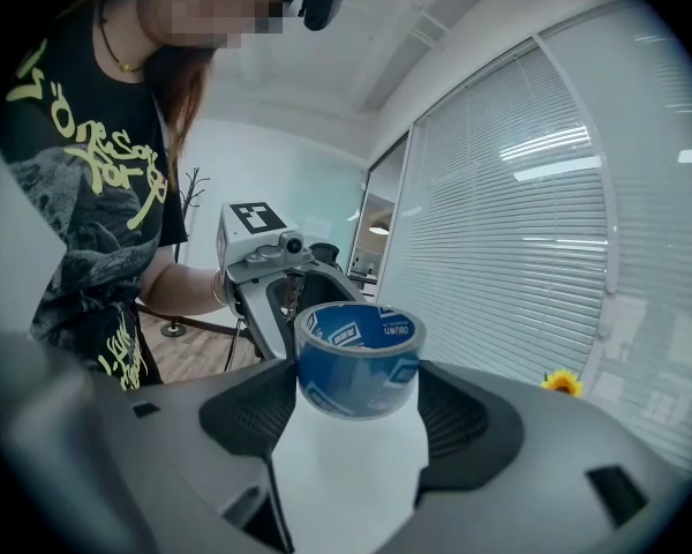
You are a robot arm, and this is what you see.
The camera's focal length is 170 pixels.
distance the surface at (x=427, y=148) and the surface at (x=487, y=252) 871 mm
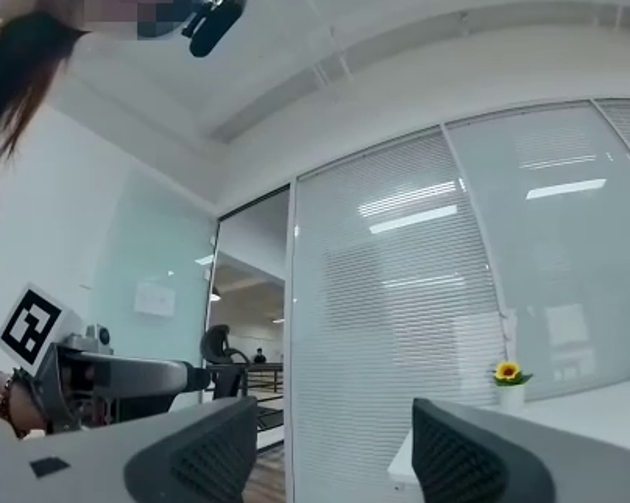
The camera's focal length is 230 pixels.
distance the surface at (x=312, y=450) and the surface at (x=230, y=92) 2987 mm
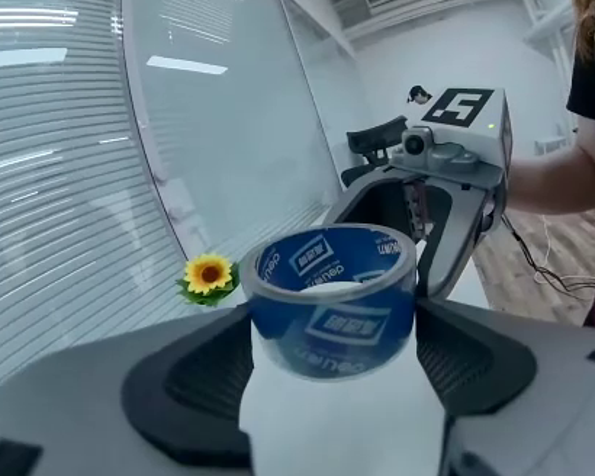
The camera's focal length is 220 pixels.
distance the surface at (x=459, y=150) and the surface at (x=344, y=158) 1517 mm
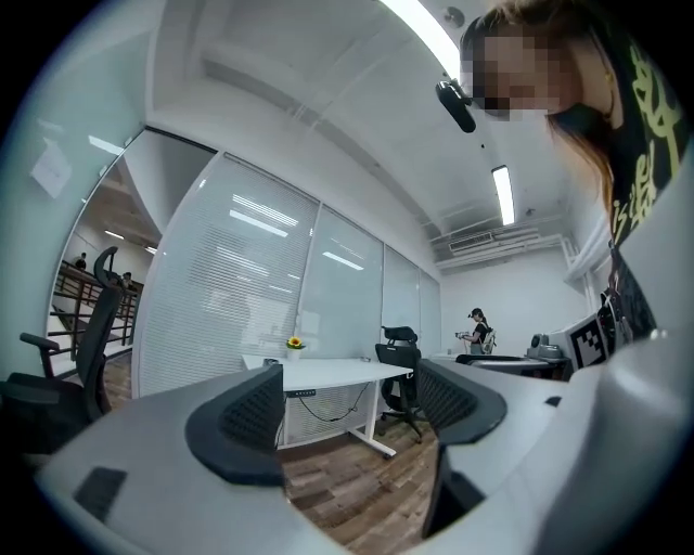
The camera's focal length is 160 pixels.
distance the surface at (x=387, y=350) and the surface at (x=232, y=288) 1445 mm
